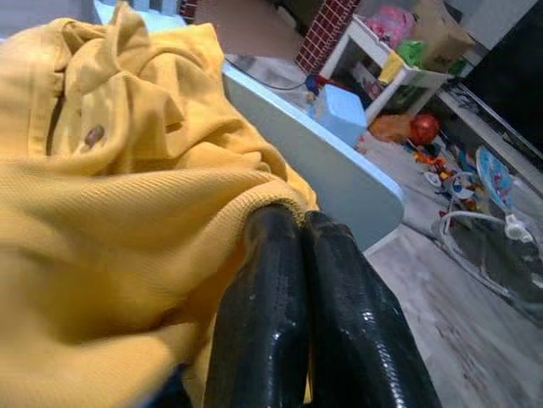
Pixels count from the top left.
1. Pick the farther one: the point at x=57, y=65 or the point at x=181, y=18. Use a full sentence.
Seen from the camera, of the point at x=57, y=65 and the point at x=181, y=18 the further one is the point at x=181, y=18.
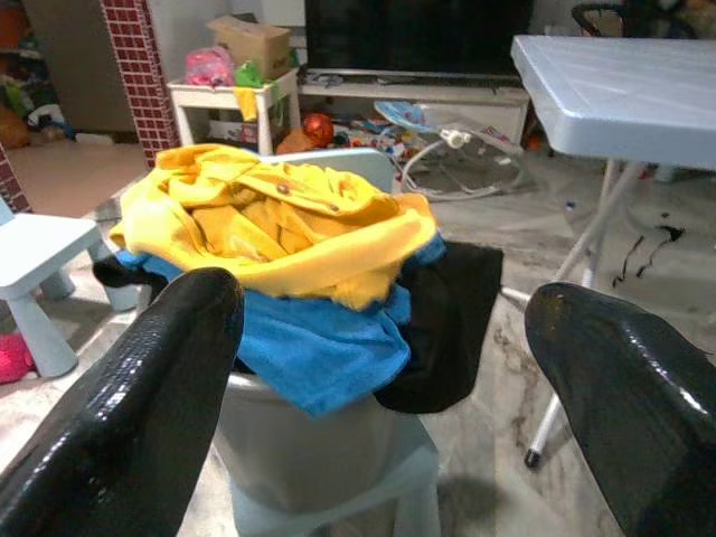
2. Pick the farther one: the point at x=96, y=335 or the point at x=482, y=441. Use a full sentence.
Seen from the camera, of the point at x=96, y=335 and the point at x=482, y=441 the further one is the point at x=96, y=335.
